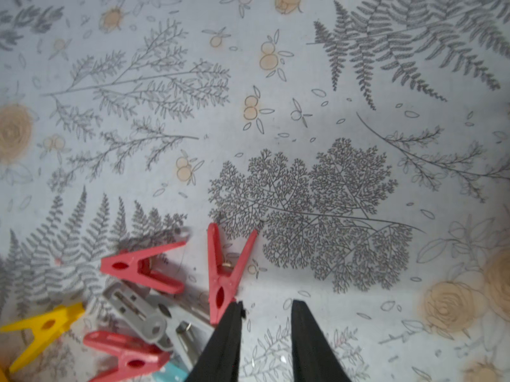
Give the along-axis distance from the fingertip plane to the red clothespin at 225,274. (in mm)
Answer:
roughly 34 millimetres
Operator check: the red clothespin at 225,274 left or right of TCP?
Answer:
left
